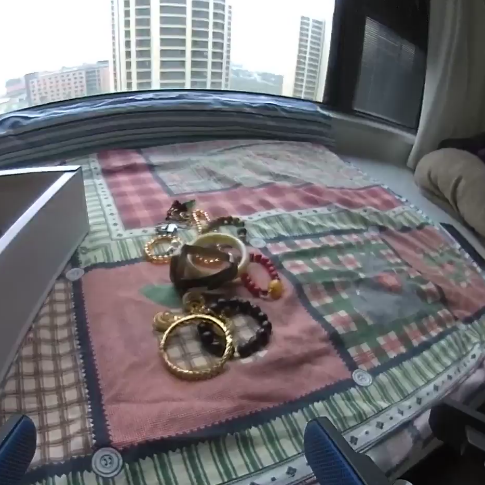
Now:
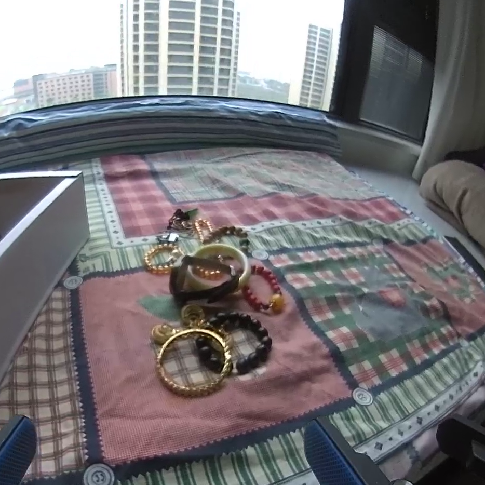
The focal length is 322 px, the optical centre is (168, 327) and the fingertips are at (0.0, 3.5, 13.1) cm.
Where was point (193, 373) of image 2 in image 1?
[196, 357]
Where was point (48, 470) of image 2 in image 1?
[56, 455]
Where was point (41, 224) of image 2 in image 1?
[42, 219]
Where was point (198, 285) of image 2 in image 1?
[198, 273]
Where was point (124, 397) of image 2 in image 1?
[129, 382]
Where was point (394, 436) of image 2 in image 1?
[395, 415]
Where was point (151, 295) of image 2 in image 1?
[153, 283]
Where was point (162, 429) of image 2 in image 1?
[168, 412]
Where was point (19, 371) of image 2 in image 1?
[25, 361]
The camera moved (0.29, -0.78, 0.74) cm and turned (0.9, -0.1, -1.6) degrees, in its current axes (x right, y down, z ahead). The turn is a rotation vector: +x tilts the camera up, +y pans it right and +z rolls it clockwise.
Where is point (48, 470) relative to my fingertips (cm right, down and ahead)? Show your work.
Match in image 1: (56, 455)
Lens distortion: too large to triangulate
Depth: about 21.4 cm
Right of the camera: about -9.1 cm
Down from the camera: about 10.8 cm
From the fingertips = (right, down, depth) - fingertips = (-9.1, 10.8, 21.4) - (0.0, 3.5, 13.1) = (-9.1, 7.3, 8.3) cm
Would closing now pinch that exact spot? no
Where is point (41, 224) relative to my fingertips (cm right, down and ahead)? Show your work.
Match in image 1: (42, 219)
Lens distortion: too large to triangulate
Depth: about 30.3 cm
Right of the camera: about -13.1 cm
Down from the camera: about -10.7 cm
From the fingertips = (right, down, depth) - fingertips = (-13.1, -10.7, 30.3) - (0.0, 3.5, 13.1) = (-13.1, -14.2, 17.2) cm
Would closing now pinch that exact spot? no
